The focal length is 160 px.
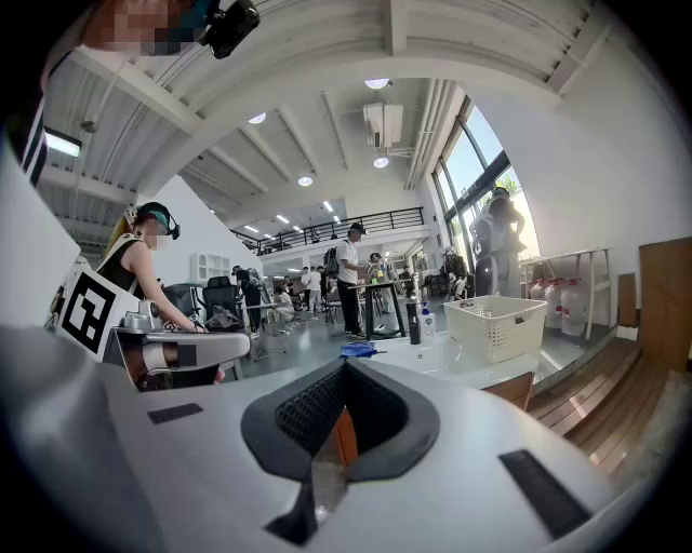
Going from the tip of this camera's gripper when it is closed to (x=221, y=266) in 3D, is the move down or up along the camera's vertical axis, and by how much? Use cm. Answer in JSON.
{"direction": "up", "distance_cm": 34.5}

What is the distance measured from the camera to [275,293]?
4542mm

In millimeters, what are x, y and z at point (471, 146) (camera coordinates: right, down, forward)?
(2833, -3010, 2562)

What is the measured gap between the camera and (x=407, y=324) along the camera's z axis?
98.19 inches

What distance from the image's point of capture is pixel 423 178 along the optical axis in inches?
206.24

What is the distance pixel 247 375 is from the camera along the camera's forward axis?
137.4 cm

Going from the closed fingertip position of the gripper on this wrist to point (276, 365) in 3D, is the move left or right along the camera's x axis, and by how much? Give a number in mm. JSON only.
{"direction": "left", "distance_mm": 778}

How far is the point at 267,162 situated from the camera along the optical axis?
17.035 ft

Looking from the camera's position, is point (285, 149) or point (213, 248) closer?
point (213, 248)

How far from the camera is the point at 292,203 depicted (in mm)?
6746

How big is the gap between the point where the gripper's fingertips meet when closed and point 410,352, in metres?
0.57

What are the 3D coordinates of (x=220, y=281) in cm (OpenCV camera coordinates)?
(-188.1, 4.6, 205.8)

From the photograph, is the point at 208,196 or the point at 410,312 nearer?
the point at 410,312

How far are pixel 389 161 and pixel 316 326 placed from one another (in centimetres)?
679.7

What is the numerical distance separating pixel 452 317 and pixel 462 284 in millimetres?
2896

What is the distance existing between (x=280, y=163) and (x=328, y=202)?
2.59 meters

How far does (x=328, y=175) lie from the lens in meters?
6.53

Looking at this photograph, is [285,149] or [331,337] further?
[285,149]

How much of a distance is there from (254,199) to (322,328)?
23.979 ft

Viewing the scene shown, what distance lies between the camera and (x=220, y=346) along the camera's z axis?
4.78 inches

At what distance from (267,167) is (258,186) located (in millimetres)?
977

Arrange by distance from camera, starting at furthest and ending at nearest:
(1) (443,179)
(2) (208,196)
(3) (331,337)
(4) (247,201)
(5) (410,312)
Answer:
(4) (247,201)
(2) (208,196)
(1) (443,179)
(3) (331,337)
(5) (410,312)

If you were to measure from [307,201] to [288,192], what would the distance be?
1.07 meters

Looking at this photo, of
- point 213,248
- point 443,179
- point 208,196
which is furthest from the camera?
point 208,196

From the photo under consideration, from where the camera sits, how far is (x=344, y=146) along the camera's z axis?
5.01 m

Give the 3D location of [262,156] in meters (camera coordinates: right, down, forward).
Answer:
(-3.145, -4.519, 4.798)

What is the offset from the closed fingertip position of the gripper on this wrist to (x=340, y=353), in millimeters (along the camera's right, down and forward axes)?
(-80, 833, 1707)
